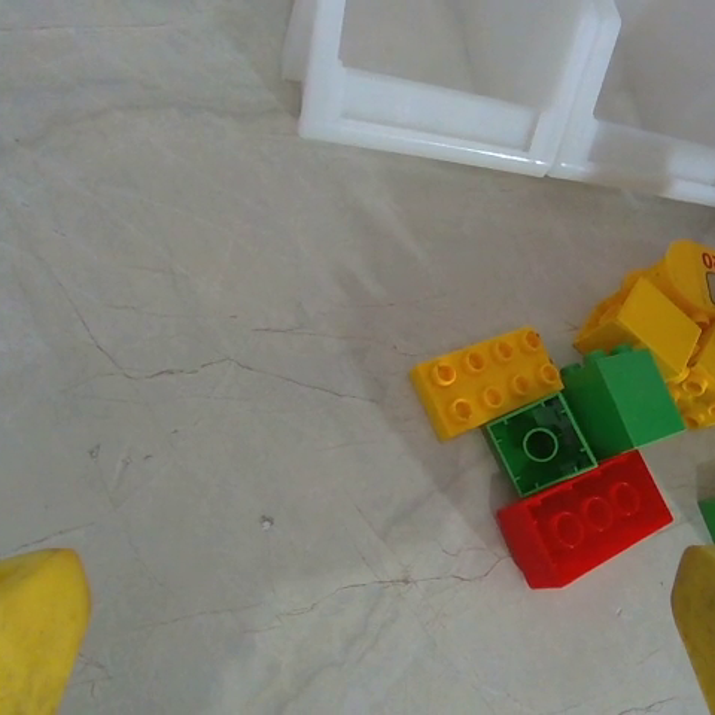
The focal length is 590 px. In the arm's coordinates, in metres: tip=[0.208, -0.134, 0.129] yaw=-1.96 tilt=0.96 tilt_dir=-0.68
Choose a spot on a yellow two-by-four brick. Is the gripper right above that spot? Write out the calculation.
Yellow two-by-four brick: pixel (469, 386)
Where the gripper would land: (246, 610)
Gap right in the picture ≈ 0.079 m
Gap up in the picture ≈ 0.083 m
Picture right, in the arm's axes = (cos(yaw), sin(yaw)) = (cos(-1.96), sin(-1.96)) = (-0.379, -0.925)
Picture up, in the arm's axes = (-sin(yaw), cos(yaw)) = (0.925, -0.379)
Move = gap right × picture right + gap up × picture up = 0.079 × (-0.379, -0.925) + 0.083 × (0.925, -0.379) = (0.047, -0.105) m
New position = tip + move = (0.208, -0.134) + (0.047, -0.105) = (0.255, -0.239) m
Length of the move = √(0.047² + (-0.105)²) = 0.115 m
Lined up (within 0.02 m)? 0.115 ≥ 0.02, so no
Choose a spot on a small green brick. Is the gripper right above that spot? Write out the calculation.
Small green brick: pixel (539, 447)
Where the gripper would land: (246, 610)
Gap right in the picture ≈ 0.106 m
Gap up in the picture ≈ 0.060 m
Picture right, in the arm's axes = (cos(yaw), sin(yaw)) = (cos(-1.96), sin(-1.96)) = (-0.379, -0.925)
Picture up, in the arm's axes = (-sin(yaw), cos(yaw)) = (0.925, -0.379)
Move = gap right × picture right + gap up × picture up = 0.106 × (-0.379, -0.925) + 0.060 × (0.925, -0.379) = (0.015, -0.121) m
New position = tip + move = (0.208, -0.134) + (0.015, -0.121) = (0.223, -0.255) m
Length of the move = √(0.015² + (-0.121)²) = 0.122 m
Lined up (within 0.02 m)? 0.122 ≥ 0.02, so no
